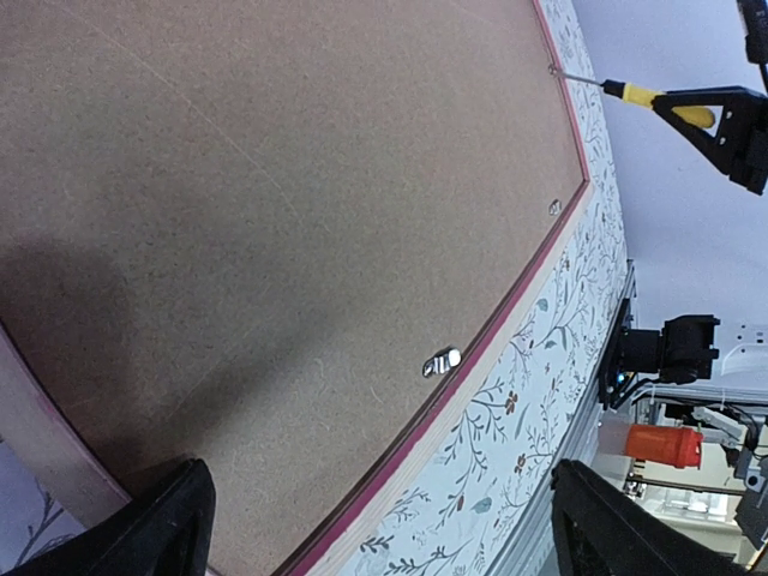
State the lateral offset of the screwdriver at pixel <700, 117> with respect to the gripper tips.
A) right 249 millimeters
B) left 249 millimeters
A
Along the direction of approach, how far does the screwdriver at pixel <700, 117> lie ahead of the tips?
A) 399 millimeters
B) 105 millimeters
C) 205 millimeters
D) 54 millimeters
C
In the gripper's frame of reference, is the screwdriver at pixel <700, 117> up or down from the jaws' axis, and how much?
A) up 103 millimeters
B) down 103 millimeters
A
